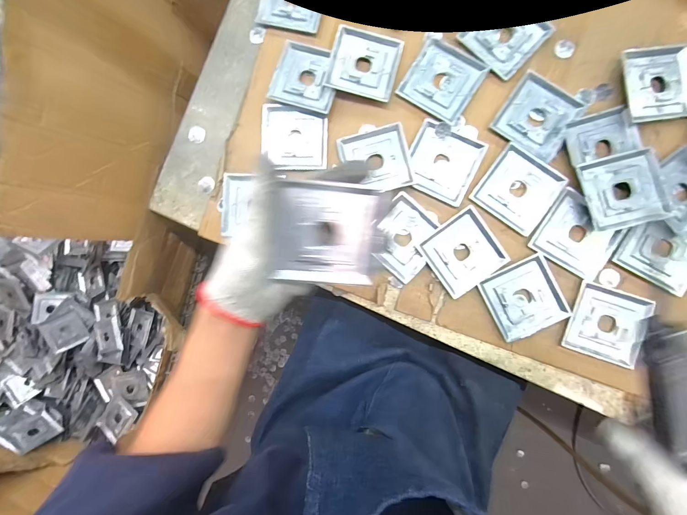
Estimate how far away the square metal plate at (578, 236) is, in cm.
41.0
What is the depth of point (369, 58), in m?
0.43
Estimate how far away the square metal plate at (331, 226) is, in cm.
28.0
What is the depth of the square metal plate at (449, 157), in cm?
42.7
